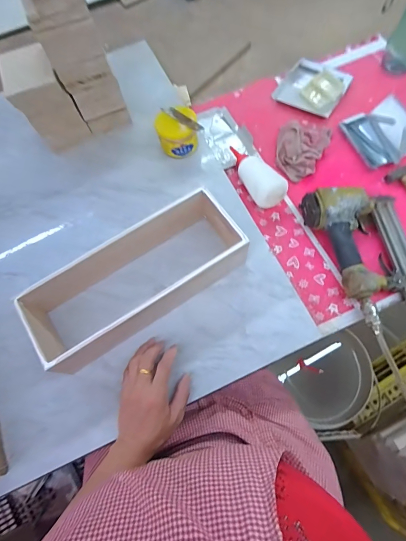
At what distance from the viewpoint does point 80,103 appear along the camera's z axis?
61.0cm

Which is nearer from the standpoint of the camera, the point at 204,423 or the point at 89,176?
the point at 204,423

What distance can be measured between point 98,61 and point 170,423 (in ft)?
1.978

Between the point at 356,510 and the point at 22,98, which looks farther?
the point at 356,510

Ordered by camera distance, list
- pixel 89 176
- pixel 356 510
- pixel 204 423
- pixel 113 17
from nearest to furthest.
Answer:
pixel 204 423, pixel 89 176, pixel 113 17, pixel 356 510

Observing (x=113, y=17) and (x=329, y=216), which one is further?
(x=113, y=17)

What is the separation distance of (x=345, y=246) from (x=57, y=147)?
59.0cm

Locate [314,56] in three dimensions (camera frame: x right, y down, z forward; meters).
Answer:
(0.265, -0.511, 0.768)

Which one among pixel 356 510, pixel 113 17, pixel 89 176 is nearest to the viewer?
pixel 89 176

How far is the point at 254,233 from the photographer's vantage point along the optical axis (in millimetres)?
593

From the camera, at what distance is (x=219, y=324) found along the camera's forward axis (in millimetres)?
527

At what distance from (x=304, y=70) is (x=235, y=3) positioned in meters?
0.341

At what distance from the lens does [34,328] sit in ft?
1.659

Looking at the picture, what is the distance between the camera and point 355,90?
0.723 meters

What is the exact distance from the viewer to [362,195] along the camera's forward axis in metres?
0.553

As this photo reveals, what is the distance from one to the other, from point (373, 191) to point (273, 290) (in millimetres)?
293

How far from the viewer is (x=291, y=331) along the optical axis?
0.519 metres

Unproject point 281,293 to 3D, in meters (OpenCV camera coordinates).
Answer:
(0.132, 0.039, 0.540)

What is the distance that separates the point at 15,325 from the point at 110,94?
466 mm

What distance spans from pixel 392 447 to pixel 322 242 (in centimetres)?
39.1

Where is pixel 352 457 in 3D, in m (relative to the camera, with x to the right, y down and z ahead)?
(0.472, 0.590, 1.017)

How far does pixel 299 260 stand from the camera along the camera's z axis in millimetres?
574

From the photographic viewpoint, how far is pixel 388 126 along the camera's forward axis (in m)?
0.652
